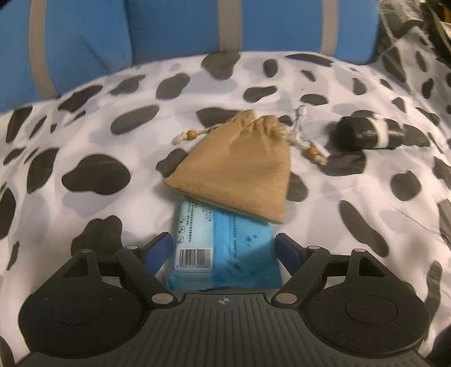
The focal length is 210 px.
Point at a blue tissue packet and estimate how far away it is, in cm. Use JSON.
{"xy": [225, 248], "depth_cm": 14.4}
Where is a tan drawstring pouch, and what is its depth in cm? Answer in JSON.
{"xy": [236, 175], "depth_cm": 16.1}
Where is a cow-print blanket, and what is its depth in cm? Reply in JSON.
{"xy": [84, 135], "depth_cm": 21.1}
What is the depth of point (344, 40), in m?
0.326
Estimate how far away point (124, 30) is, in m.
0.281
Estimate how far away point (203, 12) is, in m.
0.276
